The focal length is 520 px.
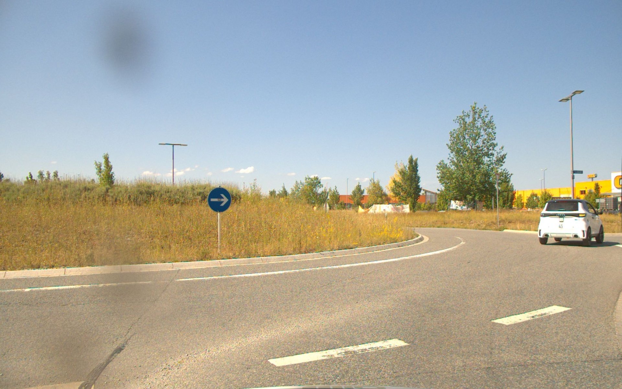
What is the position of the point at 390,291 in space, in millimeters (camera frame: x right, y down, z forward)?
(1163, 1481, 8140)

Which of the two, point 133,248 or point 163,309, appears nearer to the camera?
point 163,309

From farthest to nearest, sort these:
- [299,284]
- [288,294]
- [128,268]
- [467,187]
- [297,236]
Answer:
[467,187] → [297,236] → [128,268] → [299,284] → [288,294]

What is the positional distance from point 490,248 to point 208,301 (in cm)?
1038

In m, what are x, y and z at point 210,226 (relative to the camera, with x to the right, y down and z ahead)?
(-3.10, 0.97, 15.36)

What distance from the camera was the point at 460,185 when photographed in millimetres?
50519

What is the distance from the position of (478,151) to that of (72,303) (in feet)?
169

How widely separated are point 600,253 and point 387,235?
582 centimetres

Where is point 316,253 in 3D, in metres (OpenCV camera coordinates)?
(0.02, 1.44, 12.84)

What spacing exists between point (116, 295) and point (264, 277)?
2.68 meters

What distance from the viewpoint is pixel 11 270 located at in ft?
33.1

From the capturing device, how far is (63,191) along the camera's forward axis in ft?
56.7

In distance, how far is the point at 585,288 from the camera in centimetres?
832

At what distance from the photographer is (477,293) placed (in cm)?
797

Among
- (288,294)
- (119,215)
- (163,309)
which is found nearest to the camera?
(163,309)

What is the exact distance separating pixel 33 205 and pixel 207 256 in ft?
21.3

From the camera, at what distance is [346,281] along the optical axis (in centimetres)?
916

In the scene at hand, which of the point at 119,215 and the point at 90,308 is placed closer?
the point at 90,308

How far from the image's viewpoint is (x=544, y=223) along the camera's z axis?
55.7 ft

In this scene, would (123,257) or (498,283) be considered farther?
(123,257)

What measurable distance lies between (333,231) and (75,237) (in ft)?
25.2

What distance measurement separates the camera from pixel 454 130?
170 ft

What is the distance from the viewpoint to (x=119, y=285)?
884cm
